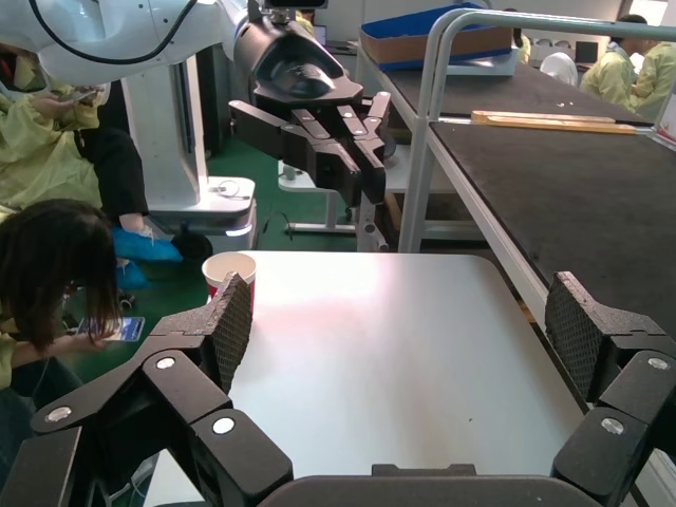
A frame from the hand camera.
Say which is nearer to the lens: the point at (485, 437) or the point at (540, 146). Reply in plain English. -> The nearer one is the point at (485, 437).
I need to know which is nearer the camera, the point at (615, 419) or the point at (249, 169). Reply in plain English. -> That would be the point at (615, 419).
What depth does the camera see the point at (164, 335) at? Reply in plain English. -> Close to 0.115 meters.
